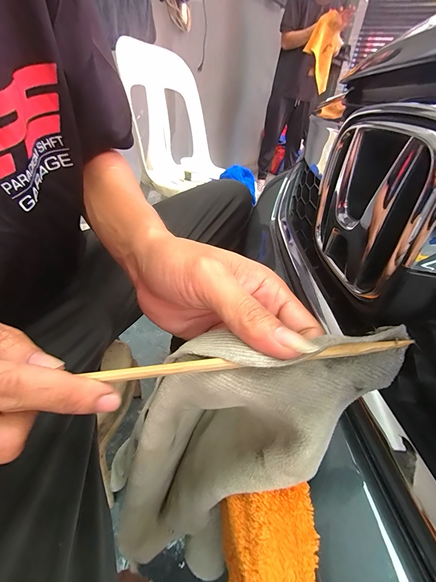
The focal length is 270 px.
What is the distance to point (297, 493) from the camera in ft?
0.556

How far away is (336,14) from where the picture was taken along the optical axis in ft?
4.913

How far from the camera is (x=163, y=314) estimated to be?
0.677 feet

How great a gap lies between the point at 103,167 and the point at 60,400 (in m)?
0.265

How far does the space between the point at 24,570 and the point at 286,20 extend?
241.8 cm

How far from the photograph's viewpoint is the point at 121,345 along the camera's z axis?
56.7cm

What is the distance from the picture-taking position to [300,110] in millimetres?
1838

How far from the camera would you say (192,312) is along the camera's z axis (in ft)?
0.669

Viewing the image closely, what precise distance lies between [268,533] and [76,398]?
0.132m

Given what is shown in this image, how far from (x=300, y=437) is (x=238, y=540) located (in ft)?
0.285

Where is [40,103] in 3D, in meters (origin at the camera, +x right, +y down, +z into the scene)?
(-0.140, -0.149, 0.216)

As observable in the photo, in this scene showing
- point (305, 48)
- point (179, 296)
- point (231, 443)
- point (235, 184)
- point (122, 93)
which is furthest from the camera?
point (305, 48)

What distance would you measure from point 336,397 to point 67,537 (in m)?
0.148

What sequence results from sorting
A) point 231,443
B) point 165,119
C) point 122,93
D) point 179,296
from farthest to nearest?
point 165,119 > point 122,93 > point 231,443 > point 179,296

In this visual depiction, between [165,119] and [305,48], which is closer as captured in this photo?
[165,119]

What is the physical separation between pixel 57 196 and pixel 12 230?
0.209ft

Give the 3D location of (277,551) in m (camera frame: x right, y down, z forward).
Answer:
(0.032, 0.142, 0.149)

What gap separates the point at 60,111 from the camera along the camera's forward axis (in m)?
0.227

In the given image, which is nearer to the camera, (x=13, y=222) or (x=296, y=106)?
(x=13, y=222)

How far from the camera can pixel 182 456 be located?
0.291m

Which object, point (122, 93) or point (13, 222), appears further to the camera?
point (122, 93)

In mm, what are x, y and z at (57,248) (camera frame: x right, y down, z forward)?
(-176, -46, 300)

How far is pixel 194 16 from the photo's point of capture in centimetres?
143.1
